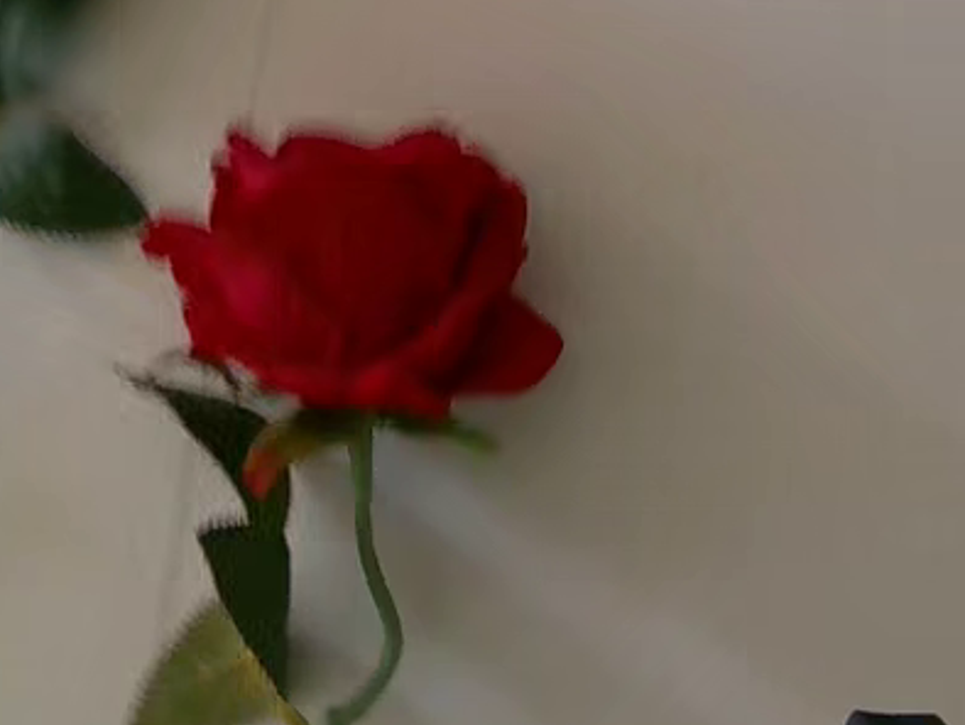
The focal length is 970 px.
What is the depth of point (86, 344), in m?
0.28
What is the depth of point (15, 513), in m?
0.28
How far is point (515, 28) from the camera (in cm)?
24.8
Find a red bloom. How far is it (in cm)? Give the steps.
Location: (405, 275)
Opposite edges: (175, 277), (515, 273)
Apparent size = √((515 − 175)² + (277 − 273)²) = 340 px
Real size ≈ 7.2 cm
Depth = focal length × real size ÷ apparent size = 970 × 7.2 ÷ 340 = 20.5 cm
